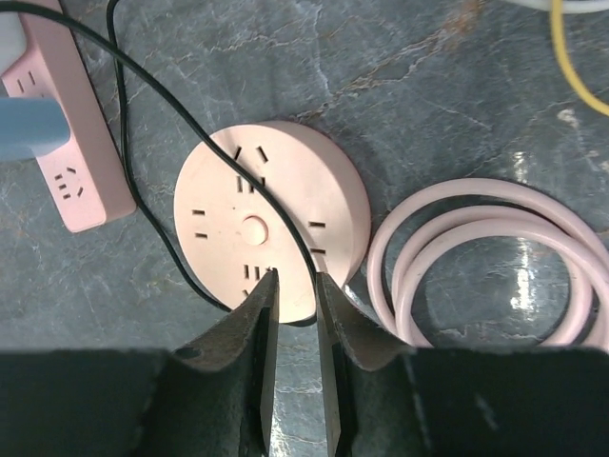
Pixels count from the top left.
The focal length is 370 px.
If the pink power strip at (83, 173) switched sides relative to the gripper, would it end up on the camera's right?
yes
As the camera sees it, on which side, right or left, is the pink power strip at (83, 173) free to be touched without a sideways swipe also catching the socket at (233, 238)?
left
